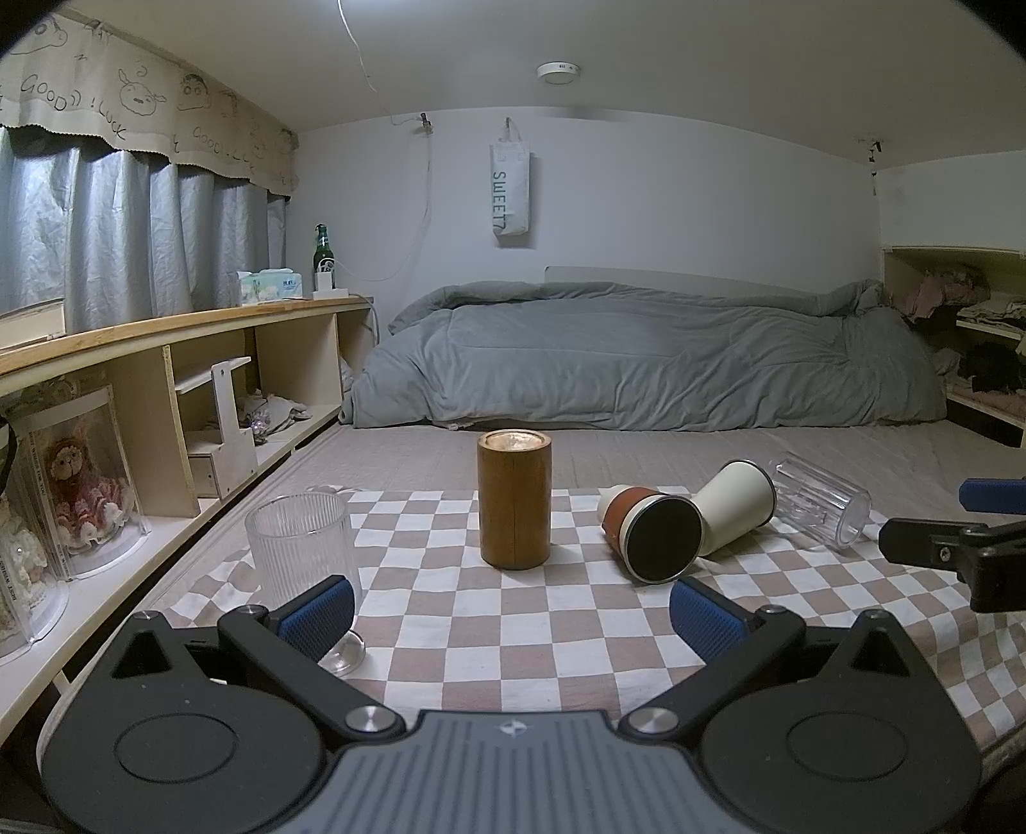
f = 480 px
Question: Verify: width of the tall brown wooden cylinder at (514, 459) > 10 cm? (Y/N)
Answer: N

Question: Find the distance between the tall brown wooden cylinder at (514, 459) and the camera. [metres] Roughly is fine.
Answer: roughly 0.42 m

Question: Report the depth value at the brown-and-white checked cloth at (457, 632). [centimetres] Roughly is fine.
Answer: roughly 37 cm

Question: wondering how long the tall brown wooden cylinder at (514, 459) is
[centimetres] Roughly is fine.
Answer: roughly 13 cm

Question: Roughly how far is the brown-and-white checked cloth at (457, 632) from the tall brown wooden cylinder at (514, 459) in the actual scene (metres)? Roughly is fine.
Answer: roughly 0.16 m

